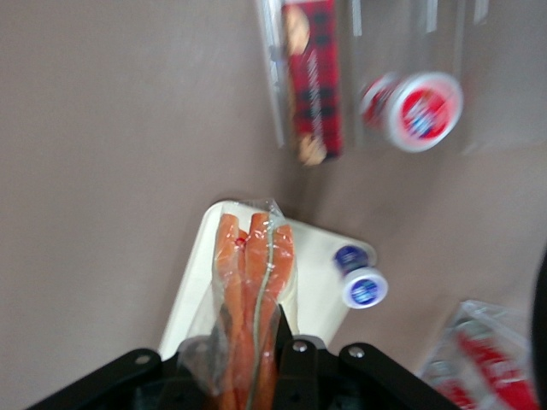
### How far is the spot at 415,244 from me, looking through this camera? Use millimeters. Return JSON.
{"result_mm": 508}

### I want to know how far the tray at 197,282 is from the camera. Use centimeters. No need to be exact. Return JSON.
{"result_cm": 51}

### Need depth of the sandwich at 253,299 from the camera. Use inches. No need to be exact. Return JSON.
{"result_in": 5}

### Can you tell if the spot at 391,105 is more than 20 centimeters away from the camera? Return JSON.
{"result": true}

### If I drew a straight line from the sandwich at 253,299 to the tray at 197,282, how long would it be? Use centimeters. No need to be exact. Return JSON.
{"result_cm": 39}

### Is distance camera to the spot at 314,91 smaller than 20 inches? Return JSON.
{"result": true}

